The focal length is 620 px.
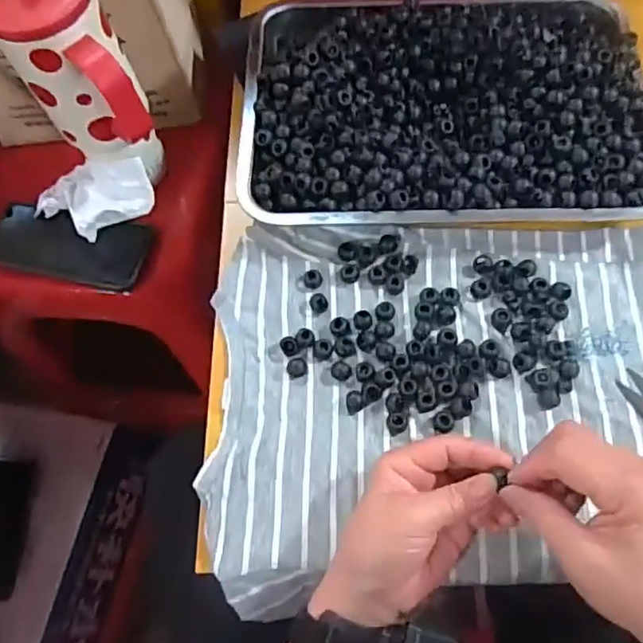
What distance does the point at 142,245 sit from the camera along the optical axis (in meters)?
0.661

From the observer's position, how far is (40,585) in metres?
0.759

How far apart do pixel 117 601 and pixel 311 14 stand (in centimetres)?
78.6

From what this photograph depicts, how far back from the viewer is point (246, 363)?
1.573ft

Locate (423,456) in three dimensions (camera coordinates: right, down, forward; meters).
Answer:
(0.066, 0.086, 0.394)

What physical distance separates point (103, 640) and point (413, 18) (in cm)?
85.1

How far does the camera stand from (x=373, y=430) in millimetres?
451

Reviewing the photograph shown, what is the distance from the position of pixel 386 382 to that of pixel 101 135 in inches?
13.57

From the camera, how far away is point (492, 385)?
17.80 inches

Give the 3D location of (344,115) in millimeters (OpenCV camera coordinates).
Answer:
(20, -168, 498)

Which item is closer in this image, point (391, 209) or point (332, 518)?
point (332, 518)

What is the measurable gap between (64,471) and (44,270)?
1.044 feet

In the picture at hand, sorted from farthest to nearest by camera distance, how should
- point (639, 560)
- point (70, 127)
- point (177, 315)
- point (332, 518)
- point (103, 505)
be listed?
1. point (103, 505)
2. point (177, 315)
3. point (70, 127)
4. point (332, 518)
5. point (639, 560)

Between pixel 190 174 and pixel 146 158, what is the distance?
0.084 m

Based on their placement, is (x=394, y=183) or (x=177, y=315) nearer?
(x=394, y=183)

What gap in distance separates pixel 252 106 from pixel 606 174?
11.67 inches

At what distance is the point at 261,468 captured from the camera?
1.462 ft

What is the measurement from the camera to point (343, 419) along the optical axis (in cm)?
45.6

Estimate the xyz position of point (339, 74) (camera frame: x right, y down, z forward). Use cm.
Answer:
(1.5, -20.4, 50.6)

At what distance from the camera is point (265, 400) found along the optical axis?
467 mm

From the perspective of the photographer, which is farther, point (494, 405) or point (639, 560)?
point (494, 405)

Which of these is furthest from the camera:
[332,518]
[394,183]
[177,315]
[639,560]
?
[177,315]

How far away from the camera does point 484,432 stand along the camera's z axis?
0.441 metres
